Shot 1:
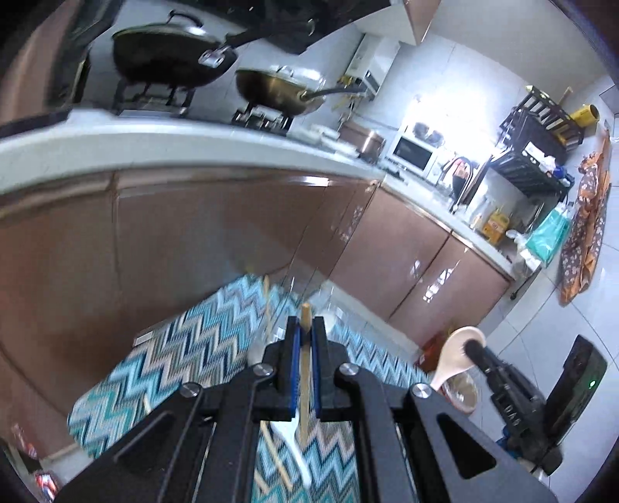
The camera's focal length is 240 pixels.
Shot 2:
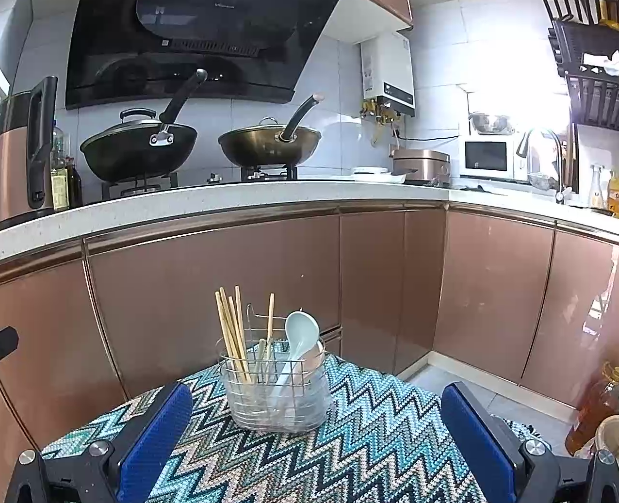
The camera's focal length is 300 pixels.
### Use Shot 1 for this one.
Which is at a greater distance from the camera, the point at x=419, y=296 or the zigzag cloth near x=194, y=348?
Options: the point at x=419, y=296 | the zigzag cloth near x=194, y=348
the point at x=419, y=296

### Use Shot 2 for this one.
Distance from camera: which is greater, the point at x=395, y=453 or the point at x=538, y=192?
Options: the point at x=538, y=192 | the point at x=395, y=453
the point at x=538, y=192

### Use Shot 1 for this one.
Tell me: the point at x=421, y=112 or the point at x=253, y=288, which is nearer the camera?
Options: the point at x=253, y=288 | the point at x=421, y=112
the point at x=253, y=288

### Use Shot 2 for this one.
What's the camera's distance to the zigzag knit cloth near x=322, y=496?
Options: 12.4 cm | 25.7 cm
25.7 cm

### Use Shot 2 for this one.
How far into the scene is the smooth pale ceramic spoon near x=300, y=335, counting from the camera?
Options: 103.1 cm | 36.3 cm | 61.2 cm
36.3 cm

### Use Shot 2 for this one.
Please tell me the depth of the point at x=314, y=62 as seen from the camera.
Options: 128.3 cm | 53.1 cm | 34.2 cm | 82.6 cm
128.3 cm

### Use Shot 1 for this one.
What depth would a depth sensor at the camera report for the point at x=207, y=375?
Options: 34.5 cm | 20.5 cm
34.5 cm

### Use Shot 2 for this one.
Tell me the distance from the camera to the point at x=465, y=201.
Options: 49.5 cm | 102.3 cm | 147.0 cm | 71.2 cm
102.3 cm

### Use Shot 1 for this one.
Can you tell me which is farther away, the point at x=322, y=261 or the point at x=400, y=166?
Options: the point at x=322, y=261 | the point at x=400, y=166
the point at x=400, y=166

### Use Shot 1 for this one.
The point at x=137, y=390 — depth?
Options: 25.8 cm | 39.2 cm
25.8 cm

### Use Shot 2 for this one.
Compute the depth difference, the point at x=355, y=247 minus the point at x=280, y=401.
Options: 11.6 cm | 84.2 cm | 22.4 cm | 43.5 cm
43.5 cm

